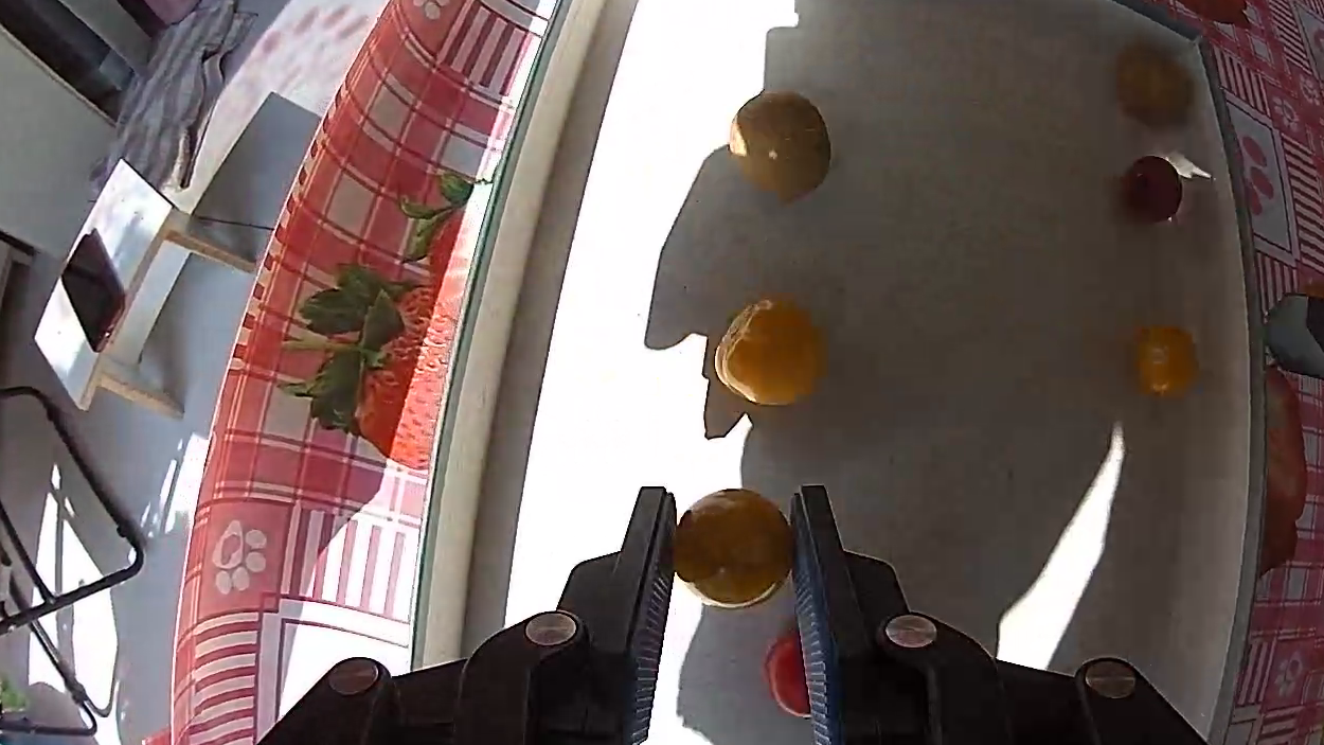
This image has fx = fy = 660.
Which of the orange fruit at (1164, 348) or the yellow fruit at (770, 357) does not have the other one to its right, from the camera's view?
The orange fruit
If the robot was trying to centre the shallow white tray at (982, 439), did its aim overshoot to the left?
Yes
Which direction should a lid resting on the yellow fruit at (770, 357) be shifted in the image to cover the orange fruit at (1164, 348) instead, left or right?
Right
